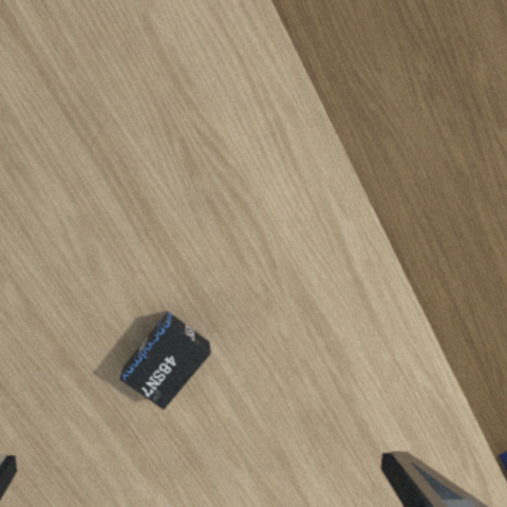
Query: Report the horizontal and vertical correction that brings the gripper in line with the surface at [204, 176].
Result: 0.6 centimeters to the right, then 6.7 centimeters up
Query: Along the gripper's pointing direction, would the box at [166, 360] lie beyond a 48 centimeters advance?
Result: No
Query: Should the hand be moved left or right to match up with the box?
Result: Left
Query: How much more must the gripper move forward for its fingers to be level with the surface at [59, 389]?
Result: ~21.2 centimeters
Query: To reach the surface at [297, 241], how far do I go left or right, up or down, forward or back?
Result: 7.9 centimeters to the right, then 1.7 centimeters up, then 22.0 centimeters forward
Query: From the tips of the fingers, how far forward along the approach axis is the surface at [204, 176]?
Result: ~21.9 centimeters
Query: left/right distance from the fingertips to the surface at [59, 389]
Result: 11.5 centimeters to the left
